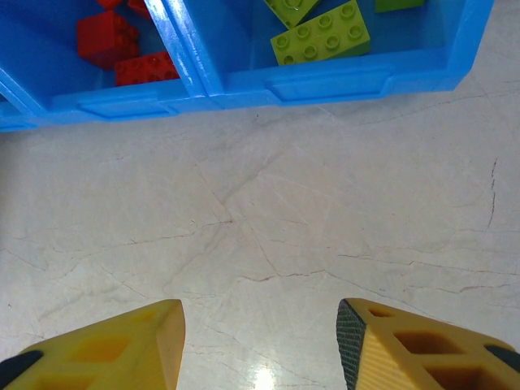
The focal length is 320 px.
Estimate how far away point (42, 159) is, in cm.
32.8
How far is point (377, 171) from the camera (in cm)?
23.1
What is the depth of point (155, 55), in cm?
26.3
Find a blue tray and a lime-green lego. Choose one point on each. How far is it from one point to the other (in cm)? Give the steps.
Blue tray: at (217, 40), depth ≈ 20.2 cm
Lime-green lego: at (335, 34), depth ≈ 21.9 cm
Difference in the image plane ≈ 8.0 cm
Depth difference = 21.9 − 20.2 = 1.7 cm
Total distance = √(difference in the image plane² + depth difference²) = √(8.0² + 1.7²) = 8.2 cm
